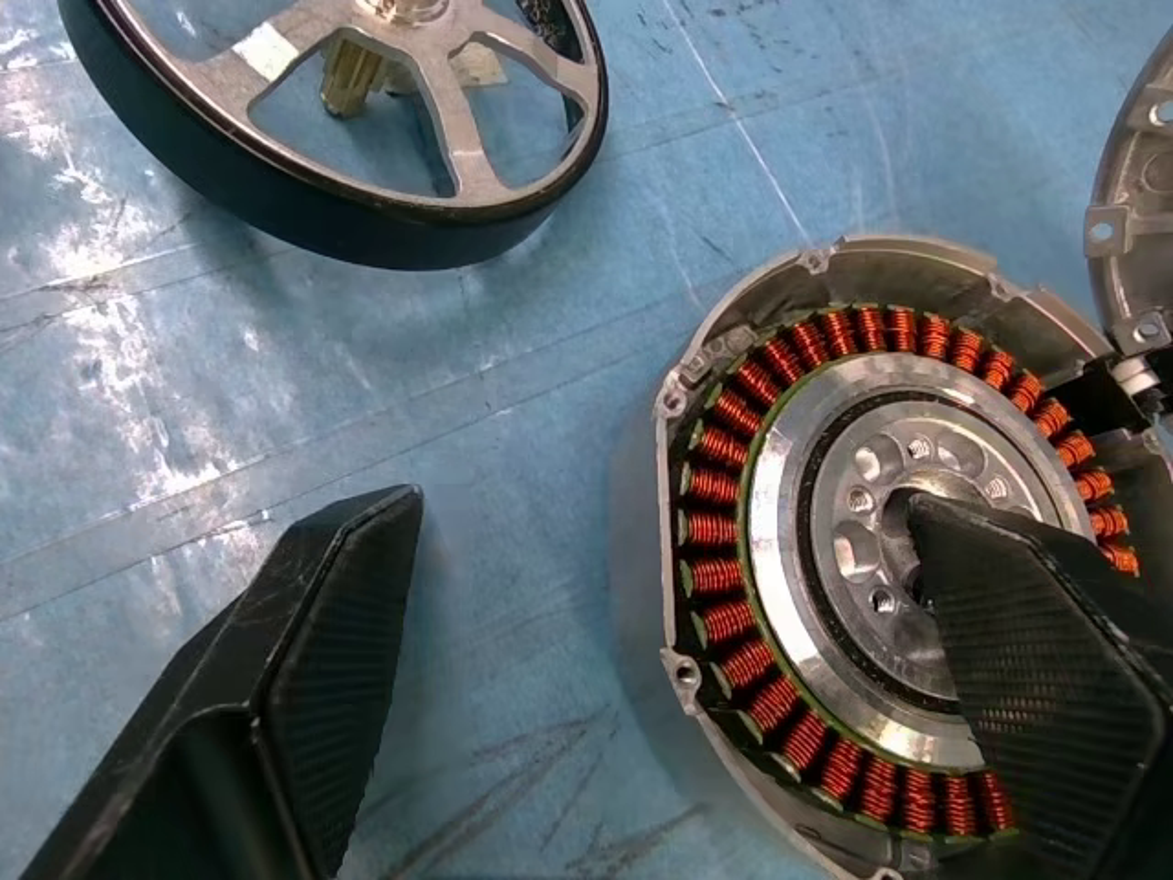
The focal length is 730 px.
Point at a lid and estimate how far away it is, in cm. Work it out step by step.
Pixel: (1129, 215)
Edges: (1129, 92), (1129, 354)
Size in pixels = 354 − 92 = 262 px
Real size ≈ 4.0 cm
Depth = focal length × real size / size in pixels = 730 × 4.0 / 262 = 11.1 cm
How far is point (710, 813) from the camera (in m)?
0.11
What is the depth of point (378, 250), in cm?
10.2
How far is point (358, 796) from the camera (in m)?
0.07
